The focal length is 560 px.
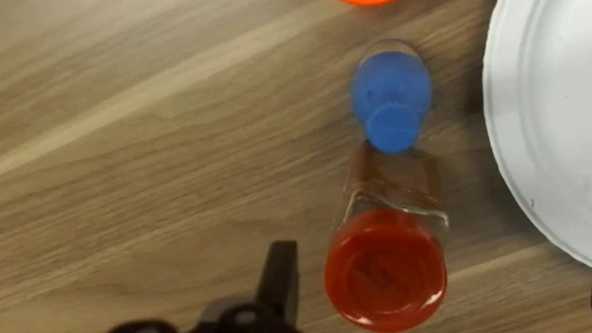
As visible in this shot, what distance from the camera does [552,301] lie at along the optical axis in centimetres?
29.9

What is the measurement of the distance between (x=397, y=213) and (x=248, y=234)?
137 mm

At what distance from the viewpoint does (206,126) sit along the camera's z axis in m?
0.300

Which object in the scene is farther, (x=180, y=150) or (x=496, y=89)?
(x=180, y=150)

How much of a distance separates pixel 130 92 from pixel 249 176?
0.075 meters

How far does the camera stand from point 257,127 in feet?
0.969

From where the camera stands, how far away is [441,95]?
0.274 meters

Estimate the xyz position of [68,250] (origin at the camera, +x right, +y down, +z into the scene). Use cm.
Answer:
(-13.2, 5.0, 33.8)

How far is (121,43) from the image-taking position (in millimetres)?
293

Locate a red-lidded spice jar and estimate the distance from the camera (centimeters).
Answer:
[387,280], 19.0 centimeters

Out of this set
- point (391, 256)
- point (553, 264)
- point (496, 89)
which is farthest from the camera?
point (553, 264)

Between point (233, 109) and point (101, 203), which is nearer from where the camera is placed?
point (233, 109)

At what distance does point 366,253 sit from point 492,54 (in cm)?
11.6

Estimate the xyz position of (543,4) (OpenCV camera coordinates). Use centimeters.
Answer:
(11.0, -7.2, 24.1)

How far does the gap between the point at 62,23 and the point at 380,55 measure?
17.3 centimetres

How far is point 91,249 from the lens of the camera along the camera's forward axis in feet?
1.100

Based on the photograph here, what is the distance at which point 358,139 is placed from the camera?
0.946 ft

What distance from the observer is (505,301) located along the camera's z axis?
304 millimetres
